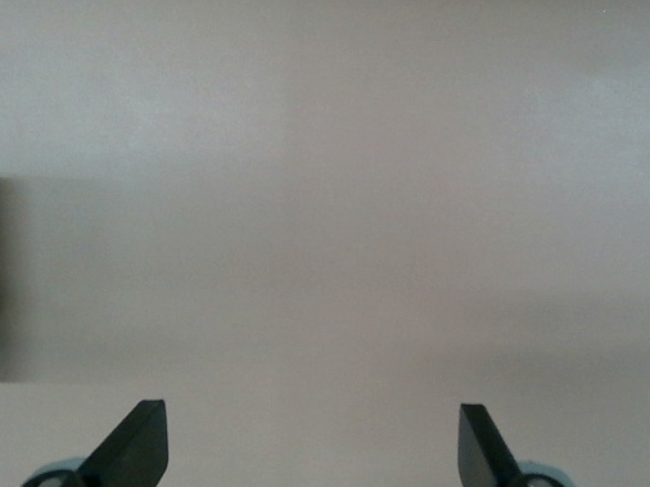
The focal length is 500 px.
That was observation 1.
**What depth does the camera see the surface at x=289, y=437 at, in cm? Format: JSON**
{"result_cm": 62.5}

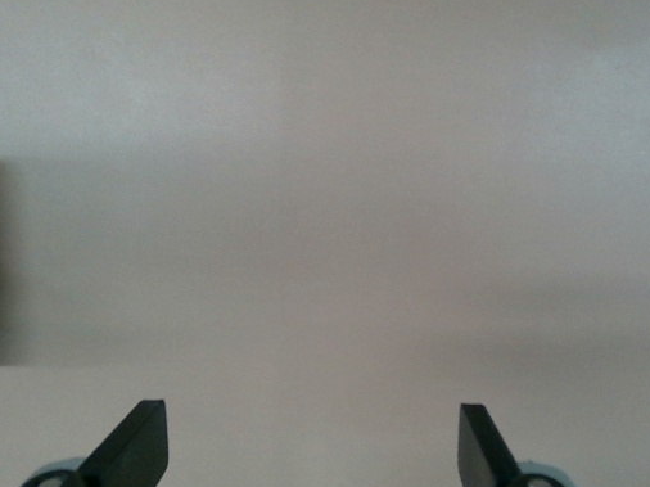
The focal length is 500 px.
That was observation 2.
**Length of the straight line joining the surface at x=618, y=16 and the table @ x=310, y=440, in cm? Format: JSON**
{"result_cm": 62.1}

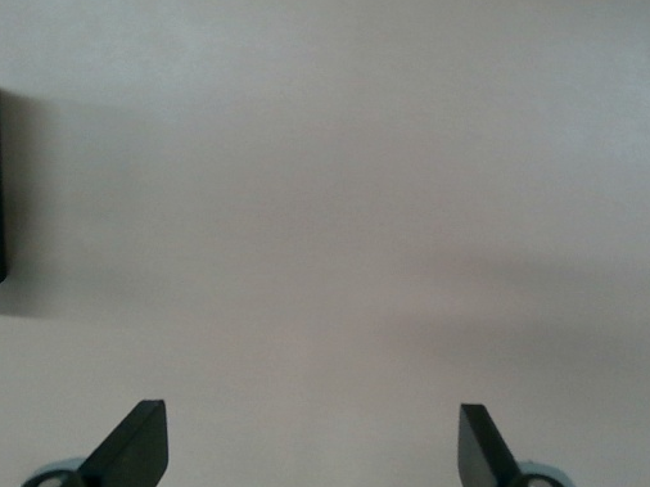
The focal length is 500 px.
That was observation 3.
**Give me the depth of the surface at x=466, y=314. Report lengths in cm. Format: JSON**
{"result_cm": 56.8}

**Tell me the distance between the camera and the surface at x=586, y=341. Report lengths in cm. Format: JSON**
{"result_cm": 56.7}

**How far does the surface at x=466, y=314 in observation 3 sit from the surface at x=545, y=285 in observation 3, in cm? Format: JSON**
{"result_cm": 9.5}

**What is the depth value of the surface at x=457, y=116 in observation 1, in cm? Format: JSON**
{"result_cm": 57.0}

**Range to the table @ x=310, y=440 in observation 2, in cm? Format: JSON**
{"result_cm": 62.9}

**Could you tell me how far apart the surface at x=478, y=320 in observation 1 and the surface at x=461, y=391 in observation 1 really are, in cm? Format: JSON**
{"result_cm": 9.1}

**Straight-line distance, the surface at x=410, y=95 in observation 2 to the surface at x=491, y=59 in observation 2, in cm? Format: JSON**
{"result_cm": 10.0}

